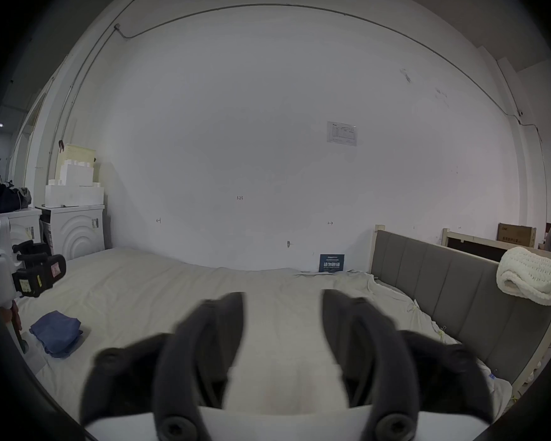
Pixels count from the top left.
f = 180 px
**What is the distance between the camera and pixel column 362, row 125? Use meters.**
1.094 m

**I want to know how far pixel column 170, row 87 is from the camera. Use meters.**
1.079 m

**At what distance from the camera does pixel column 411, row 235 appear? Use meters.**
1.154 m

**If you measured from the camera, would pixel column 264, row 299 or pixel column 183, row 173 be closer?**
Pixel column 264, row 299

